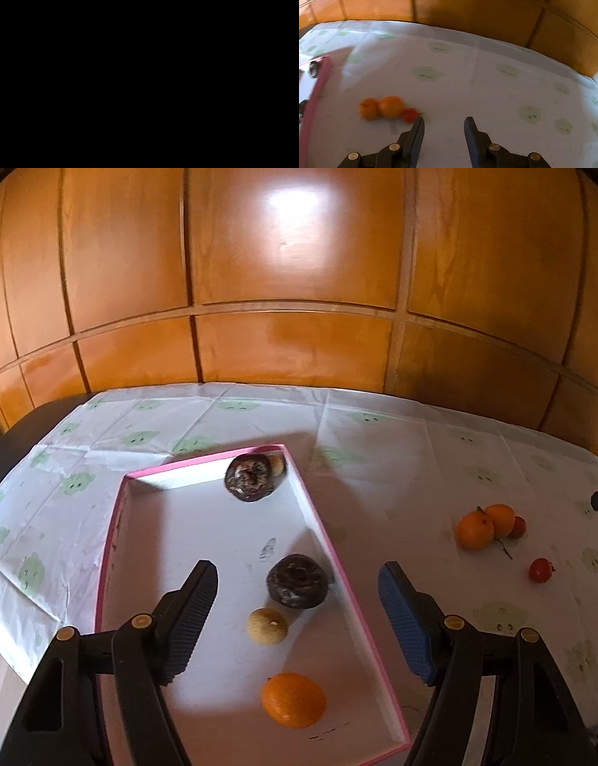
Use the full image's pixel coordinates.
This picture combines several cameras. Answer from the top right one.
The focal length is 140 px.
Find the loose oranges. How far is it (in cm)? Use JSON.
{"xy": [381, 107], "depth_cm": 20.8}
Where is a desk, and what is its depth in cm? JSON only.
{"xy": [492, 83], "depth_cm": 28.7}
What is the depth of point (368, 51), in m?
0.33
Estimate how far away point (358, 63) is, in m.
0.30
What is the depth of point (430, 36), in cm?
37.6
